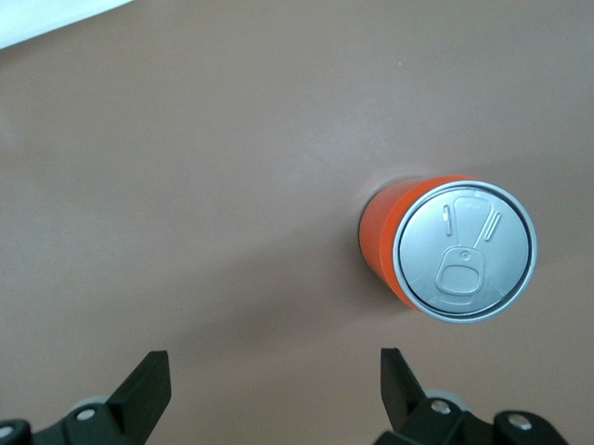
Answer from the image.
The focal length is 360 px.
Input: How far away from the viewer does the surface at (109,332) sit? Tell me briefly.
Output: The surface at (109,332) has a depth from the camera of 64.4cm.
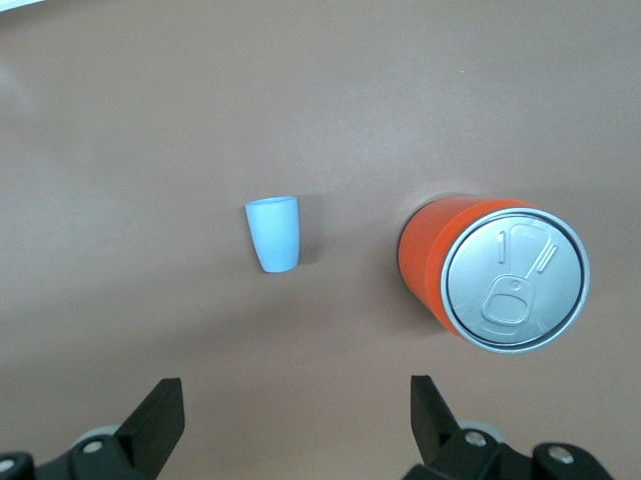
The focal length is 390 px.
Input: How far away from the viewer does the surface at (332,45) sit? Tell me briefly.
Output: The surface at (332,45) has a depth from the camera of 58.6cm.
